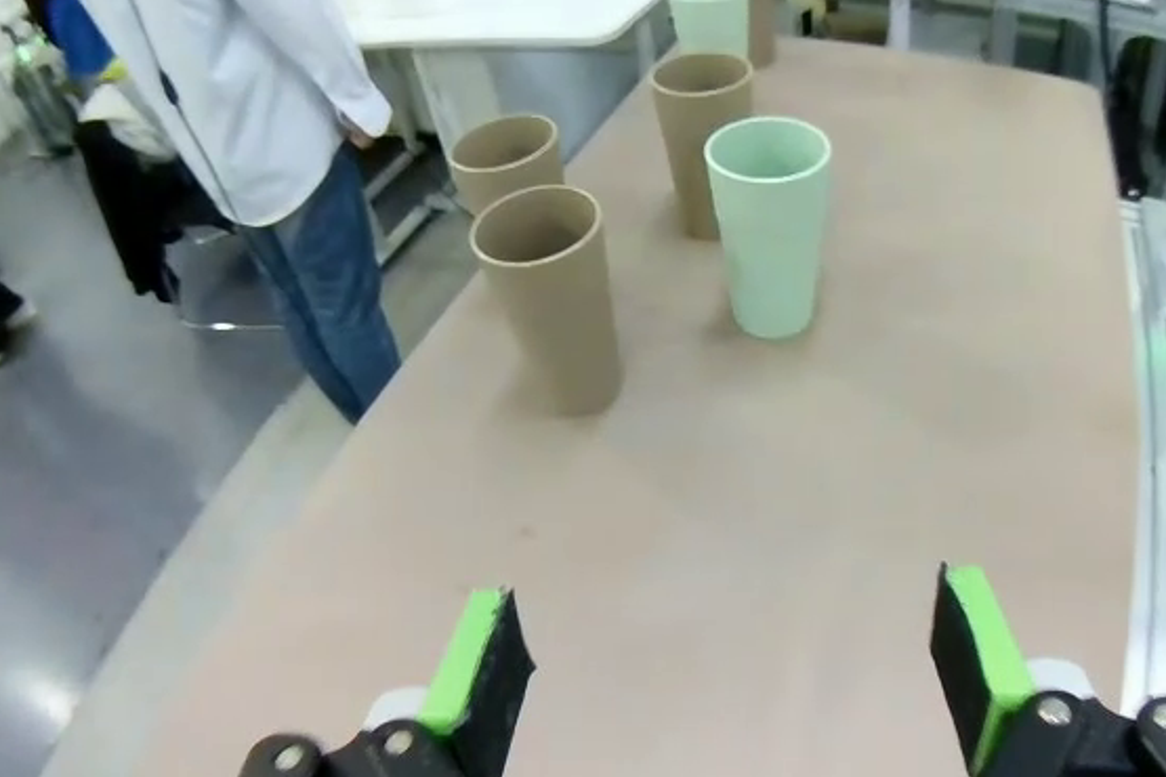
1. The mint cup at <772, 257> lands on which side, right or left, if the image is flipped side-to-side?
left
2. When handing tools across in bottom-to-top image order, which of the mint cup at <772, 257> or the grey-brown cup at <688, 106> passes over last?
the grey-brown cup
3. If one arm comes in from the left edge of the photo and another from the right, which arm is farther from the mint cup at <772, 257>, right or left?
left
